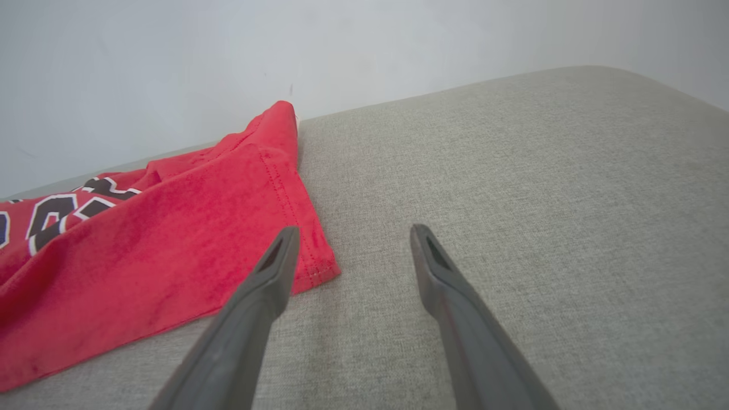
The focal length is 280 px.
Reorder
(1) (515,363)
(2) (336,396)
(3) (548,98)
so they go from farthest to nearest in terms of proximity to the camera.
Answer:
1. (3) (548,98)
2. (2) (336,396)
3. (1) (515,363)

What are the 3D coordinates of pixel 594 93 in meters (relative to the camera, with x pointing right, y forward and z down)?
(0.229, 0.267, -0.109)

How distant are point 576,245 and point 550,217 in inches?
0.82

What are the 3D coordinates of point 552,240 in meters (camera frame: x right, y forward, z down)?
(0.100, 0.144, 0.019)

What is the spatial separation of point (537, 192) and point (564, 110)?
129mm

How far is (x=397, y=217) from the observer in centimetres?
17.3

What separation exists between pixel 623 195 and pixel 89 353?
302 millimetres

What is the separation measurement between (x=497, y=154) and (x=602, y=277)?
0.107 meters

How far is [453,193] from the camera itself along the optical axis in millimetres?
182

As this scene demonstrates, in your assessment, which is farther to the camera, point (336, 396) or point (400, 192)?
point (400, 192)

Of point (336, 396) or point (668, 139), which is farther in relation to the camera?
point (668, 139)

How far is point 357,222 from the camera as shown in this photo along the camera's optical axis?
0.577 feet

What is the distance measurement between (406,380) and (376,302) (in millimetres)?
35

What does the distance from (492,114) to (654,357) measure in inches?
8.29

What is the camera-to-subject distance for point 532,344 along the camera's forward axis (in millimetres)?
112

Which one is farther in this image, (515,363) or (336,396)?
(336,396)

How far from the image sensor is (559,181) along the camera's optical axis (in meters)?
0.174

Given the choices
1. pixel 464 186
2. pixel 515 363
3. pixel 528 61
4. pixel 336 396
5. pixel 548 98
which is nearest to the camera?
pixel 515 363

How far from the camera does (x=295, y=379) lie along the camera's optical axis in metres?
0.114

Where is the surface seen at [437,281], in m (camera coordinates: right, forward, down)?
(0.021, 0.078, 0.022)

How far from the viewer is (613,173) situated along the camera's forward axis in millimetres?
174

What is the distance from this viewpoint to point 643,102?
0.788 feet

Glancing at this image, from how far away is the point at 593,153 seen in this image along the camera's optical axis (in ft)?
0.627
